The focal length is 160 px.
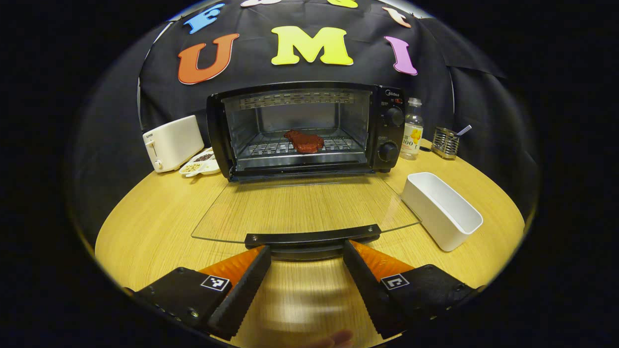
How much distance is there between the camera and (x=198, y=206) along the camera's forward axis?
0.234 m

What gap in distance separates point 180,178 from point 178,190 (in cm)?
6.9

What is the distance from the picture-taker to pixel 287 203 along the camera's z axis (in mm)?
244

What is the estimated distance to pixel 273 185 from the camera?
293mm

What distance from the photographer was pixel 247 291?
0.222 ft

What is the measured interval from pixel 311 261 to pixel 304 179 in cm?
18.3

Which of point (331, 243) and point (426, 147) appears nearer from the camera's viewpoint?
point (331, 243)

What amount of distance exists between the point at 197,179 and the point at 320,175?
0.301 meters

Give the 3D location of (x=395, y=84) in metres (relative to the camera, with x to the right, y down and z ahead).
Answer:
(0.387, -0.464, 0.529)

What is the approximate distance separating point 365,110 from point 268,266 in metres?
0.284

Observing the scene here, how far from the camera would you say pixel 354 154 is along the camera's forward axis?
0.277m

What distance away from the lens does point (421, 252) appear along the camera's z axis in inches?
5.30

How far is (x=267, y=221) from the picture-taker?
0.683 ft

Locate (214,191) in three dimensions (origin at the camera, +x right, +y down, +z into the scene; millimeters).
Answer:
(-194, 39, 279)

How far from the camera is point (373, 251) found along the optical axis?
11.1 centimetres

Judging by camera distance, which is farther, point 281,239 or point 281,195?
point 281,195

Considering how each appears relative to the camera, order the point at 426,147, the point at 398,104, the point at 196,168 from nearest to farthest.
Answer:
the point at 398,104, the point at 196,168, the point at 426,147

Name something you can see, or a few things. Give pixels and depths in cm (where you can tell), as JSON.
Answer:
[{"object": "small divided dish", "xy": [201, 163], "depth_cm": 36.4}, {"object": "electric oven", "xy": [305, 127]}, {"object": "metal holder", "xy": [446, 142]}, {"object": "white toaster", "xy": [172, 143]}, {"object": "empty white tray", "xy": [441, 209], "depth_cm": 13.5}, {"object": "clear bottle", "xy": [412, 129]}]
